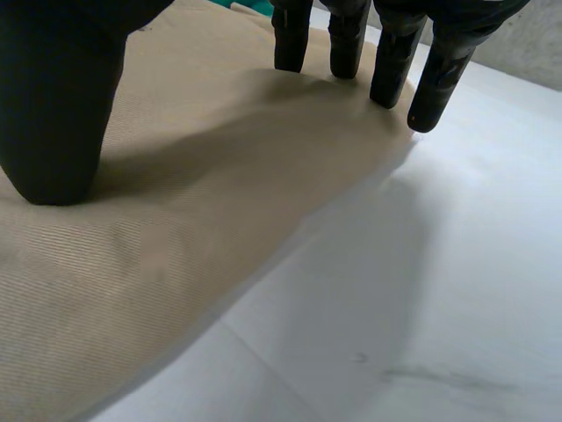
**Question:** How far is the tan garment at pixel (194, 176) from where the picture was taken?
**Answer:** 11 cm

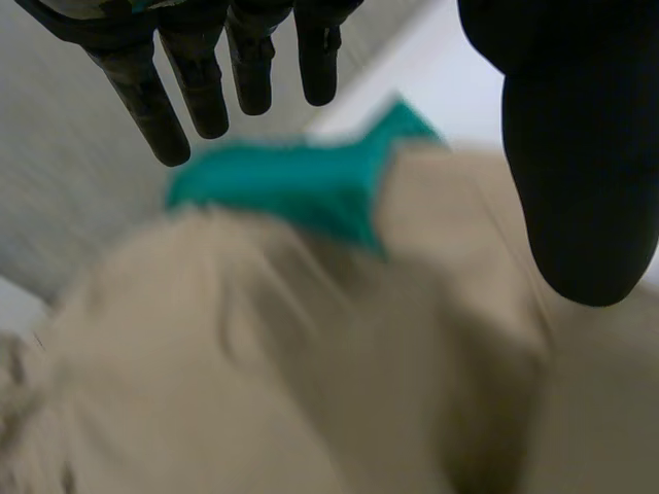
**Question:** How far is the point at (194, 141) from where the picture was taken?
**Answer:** 57 cm

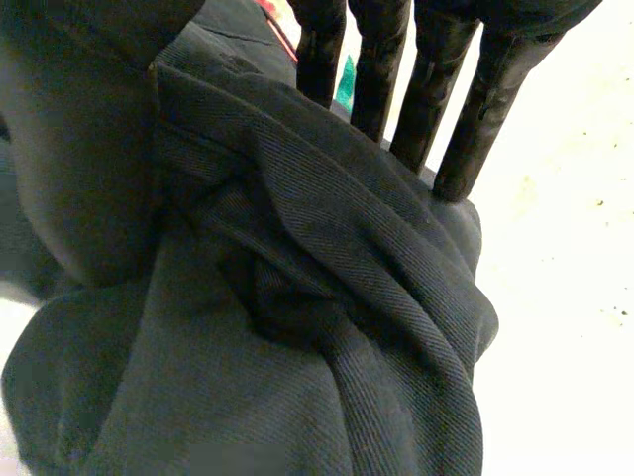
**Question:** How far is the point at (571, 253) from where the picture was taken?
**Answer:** 50 cm

